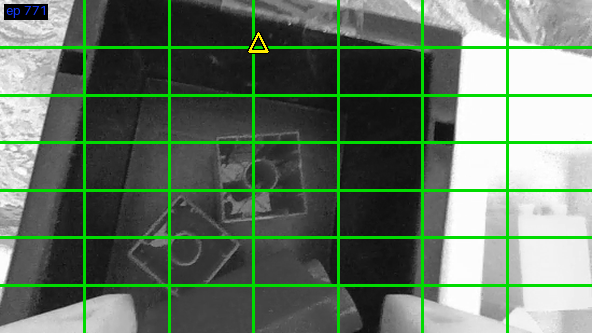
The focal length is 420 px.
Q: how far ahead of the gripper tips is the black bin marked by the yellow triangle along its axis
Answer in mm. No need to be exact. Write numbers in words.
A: Seventy-seven millimetres
